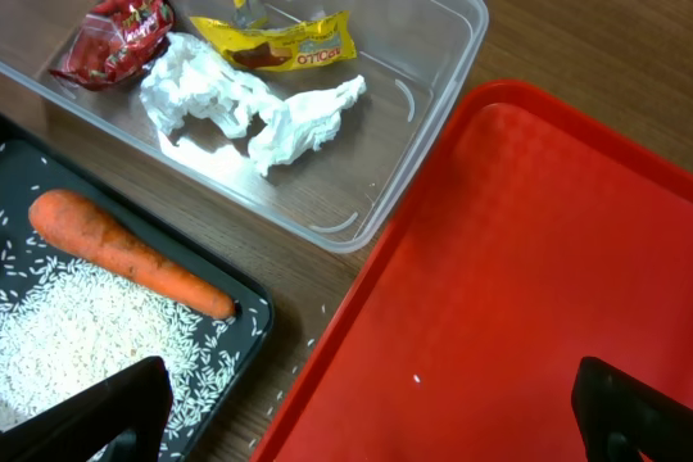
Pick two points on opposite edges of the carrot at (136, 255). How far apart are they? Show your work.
Physical size ≈ 14.8 cm
Endpoints: (33, 204), (234, 304)
Apparent size = √((234 − 33)² + (304 − 204)²) = 225 px
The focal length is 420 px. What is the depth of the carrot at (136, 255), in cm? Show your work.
Distance = focal length × physical size / apparent size = 420 × 14.8 / 225 = 27.6 cm
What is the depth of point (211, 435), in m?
0.288
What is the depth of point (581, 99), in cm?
36.1
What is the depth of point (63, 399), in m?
0.282
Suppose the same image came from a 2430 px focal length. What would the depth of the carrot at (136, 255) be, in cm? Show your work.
Distance = focal length × physical size / apparent size = 2430 × 14.8 / 225 = 159.8 cm
